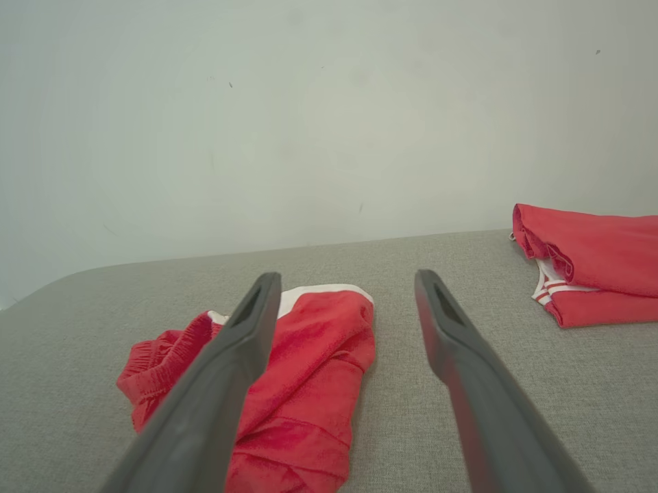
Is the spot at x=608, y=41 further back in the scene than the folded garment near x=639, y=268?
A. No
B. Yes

B. Yes

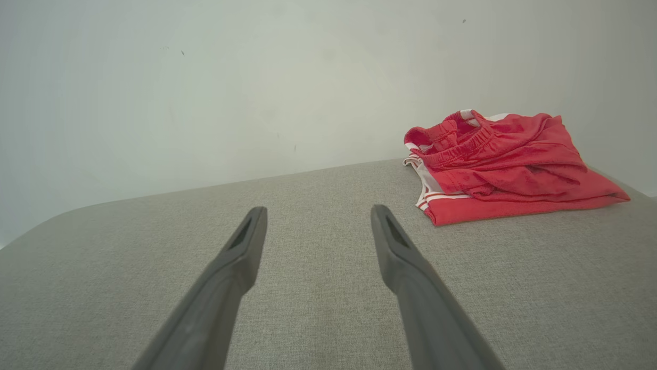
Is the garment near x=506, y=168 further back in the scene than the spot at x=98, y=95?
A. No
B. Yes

A. No

